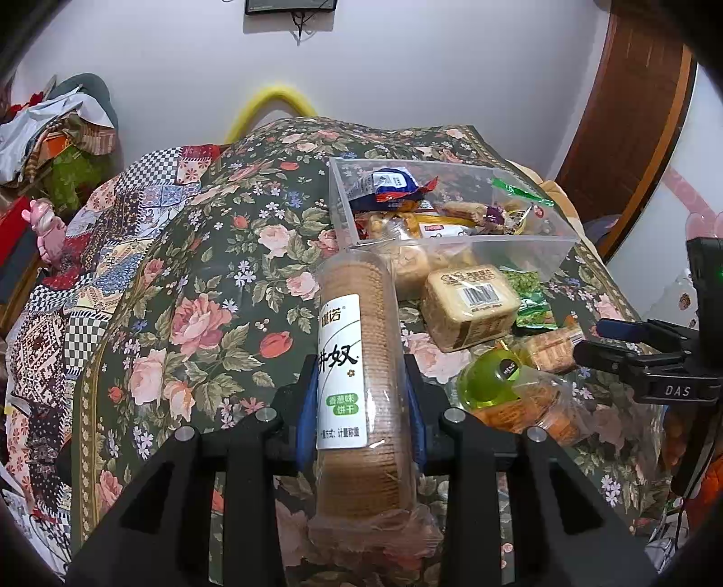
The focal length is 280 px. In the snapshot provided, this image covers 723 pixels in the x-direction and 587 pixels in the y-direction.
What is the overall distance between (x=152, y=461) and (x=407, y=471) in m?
0.080

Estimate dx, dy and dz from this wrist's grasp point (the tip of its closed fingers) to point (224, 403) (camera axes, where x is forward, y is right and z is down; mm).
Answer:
(41, -99, 46)

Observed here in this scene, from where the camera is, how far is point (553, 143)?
1.590 metres

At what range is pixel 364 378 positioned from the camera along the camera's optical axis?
95 millimetres

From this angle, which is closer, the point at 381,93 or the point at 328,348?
the point at 328,348

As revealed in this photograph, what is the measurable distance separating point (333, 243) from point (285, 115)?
1241mm

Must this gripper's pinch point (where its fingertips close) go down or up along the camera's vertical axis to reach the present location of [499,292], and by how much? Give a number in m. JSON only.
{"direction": "up", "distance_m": 0.034}

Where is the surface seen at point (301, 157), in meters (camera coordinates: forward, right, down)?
(0.389, -0.095, -0.209)

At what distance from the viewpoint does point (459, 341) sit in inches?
7.99

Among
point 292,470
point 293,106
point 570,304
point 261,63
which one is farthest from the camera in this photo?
point 293,106

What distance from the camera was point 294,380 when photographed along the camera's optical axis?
7.63 inches

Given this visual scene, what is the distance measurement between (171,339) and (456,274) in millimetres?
250

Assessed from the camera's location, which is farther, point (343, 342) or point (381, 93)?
point (381, 93)

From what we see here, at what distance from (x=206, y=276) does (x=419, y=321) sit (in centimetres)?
20.3

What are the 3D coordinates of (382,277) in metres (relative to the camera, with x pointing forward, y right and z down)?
(0.123, 0.009, -0.007)

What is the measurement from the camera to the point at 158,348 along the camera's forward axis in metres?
0.204

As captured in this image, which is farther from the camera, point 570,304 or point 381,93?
point 381,93

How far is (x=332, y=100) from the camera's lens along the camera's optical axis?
115.6 cm

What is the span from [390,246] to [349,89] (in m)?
1.360

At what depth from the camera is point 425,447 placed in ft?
0.221

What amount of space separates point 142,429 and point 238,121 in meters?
1.409

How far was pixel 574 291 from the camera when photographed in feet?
0.888

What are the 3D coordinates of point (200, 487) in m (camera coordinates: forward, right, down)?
(0.050, -0.043, 0.052)

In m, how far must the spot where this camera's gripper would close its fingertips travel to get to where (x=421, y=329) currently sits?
0.107

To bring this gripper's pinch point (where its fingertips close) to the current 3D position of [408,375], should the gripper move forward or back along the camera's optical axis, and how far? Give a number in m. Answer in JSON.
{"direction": "back", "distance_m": 0.030}

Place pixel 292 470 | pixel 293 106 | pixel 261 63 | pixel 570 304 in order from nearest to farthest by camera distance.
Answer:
pixel 292 470, pixel 570 304, pixel 261 63, pixel 293 106

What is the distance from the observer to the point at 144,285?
278 mm
